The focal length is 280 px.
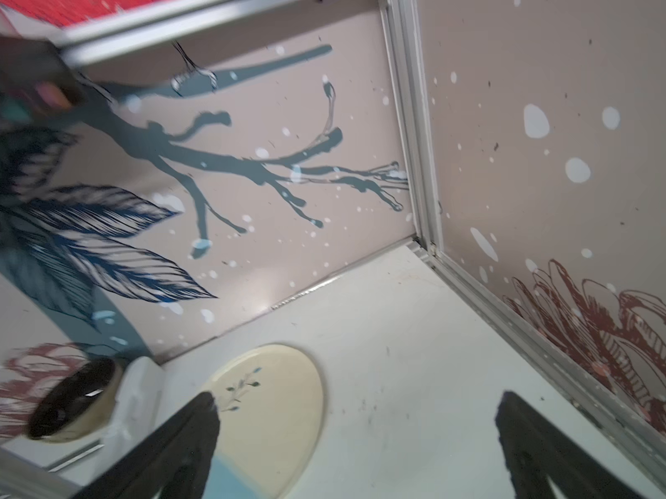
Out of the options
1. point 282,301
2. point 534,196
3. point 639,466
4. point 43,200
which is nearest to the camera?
point 639,466

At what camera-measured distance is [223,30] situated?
387 mm

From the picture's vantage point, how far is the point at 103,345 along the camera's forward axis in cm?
53.0

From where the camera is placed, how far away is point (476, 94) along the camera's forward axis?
32.9 cm

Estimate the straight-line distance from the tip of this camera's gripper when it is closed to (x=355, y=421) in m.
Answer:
0.279

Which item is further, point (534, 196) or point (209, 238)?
point (209, 238)

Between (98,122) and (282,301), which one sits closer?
(98,122)

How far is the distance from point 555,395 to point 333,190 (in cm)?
43.4

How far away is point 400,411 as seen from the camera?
0.326 m

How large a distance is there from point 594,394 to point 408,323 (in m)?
0.228

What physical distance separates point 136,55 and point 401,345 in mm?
500

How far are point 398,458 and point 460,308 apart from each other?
8.19 inches

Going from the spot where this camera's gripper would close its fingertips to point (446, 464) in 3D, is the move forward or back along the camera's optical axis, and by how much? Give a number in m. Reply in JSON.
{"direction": "forward", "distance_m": 0.178}

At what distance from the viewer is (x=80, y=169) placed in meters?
0.424

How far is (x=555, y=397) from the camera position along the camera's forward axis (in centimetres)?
28.1

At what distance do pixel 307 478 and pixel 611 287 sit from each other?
1.201 ft

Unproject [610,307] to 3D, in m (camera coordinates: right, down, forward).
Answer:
(0.289, 0.056, 0.268)

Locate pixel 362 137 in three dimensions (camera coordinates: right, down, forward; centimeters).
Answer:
(5.7, -19.2, 50.9)

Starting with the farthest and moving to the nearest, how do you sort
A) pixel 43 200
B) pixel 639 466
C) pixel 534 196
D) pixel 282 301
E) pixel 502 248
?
pixel 282 301
pixel 43 200
pixel 502 248
pixel 534 196
pixel 639 466

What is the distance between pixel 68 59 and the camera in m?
0.322

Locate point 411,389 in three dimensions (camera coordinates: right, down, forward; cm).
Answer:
(9.9, 16.1, 34.1)

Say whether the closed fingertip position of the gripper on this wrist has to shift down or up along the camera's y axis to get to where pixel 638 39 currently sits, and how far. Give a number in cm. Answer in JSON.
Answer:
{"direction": "up", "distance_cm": 18.6}

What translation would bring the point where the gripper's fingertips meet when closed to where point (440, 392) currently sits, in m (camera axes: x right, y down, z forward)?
(0.121, 0.110, 0.231)

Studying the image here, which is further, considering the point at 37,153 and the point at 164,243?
the point at 164,243

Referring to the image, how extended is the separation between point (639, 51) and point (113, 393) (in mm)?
674

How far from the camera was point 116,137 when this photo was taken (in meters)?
0.418

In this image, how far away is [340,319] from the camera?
467mm
